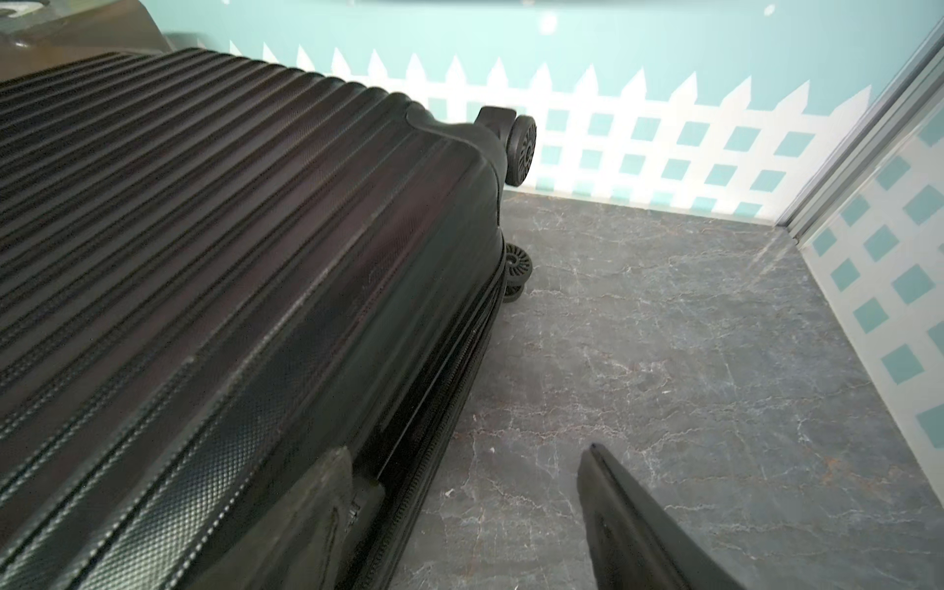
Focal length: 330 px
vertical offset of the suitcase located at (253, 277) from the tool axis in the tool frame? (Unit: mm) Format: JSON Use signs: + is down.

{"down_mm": -34}

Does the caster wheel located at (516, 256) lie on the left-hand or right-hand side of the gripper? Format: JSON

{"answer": "right"}

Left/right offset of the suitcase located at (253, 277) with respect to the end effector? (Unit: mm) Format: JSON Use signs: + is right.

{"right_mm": -83}

